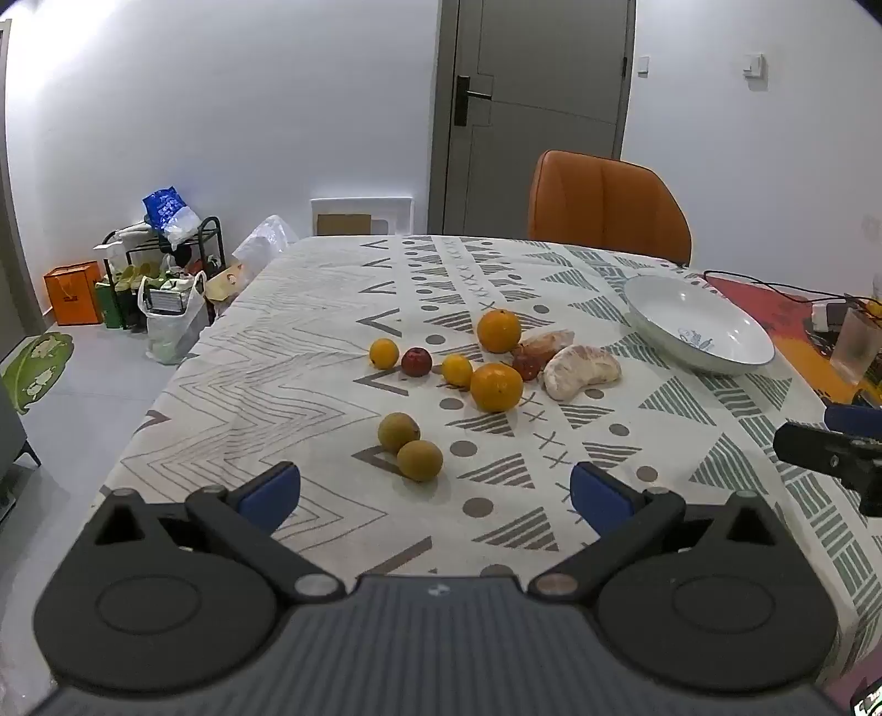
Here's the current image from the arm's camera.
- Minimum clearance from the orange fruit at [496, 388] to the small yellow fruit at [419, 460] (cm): 6.2
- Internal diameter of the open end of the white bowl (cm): 19.0
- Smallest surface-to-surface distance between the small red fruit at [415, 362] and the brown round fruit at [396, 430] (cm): 7.3
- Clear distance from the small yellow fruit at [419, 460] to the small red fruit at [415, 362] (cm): 9.5
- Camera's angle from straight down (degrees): 56
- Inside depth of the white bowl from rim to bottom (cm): 3.4
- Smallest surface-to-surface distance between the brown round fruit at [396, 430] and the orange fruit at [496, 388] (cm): 5.4
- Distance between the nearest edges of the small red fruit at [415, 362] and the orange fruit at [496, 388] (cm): 4.6
